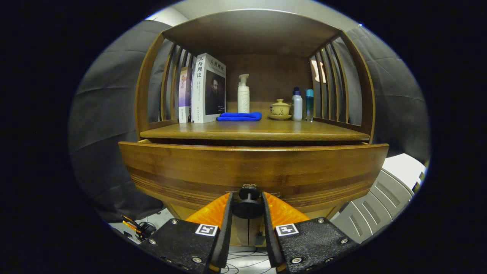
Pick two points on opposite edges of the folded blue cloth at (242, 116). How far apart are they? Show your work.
True size ≈ 14.1 cm
Endpoints: (219, 116), (261, 116)
Size in the image = 261 − 219 = 42 px
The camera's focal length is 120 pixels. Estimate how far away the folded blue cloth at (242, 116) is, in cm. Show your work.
Distance = focal length × true size ÷ size in the image = 120 × 14.1 ÷ 42 = 40.3 cm
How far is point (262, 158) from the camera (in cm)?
14.1
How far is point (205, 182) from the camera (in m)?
0.15
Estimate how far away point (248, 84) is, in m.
0.51
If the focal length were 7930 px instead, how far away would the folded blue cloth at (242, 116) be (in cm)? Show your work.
Distance = focal length × true size ÷ size in the image = 7930 × 14.1 ÷ 42 = 2662.2 cm
